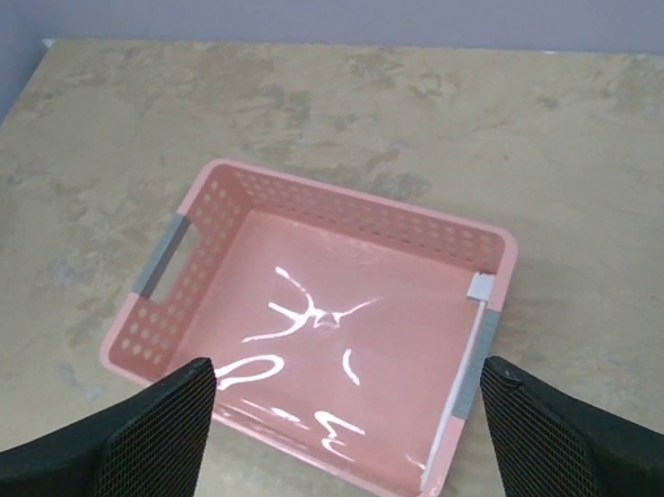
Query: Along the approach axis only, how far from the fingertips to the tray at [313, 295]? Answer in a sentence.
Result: Moving straight along its axis, the tool tip reaches the level of the tray after 27 cm.
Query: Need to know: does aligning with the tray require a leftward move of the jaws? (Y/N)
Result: Y
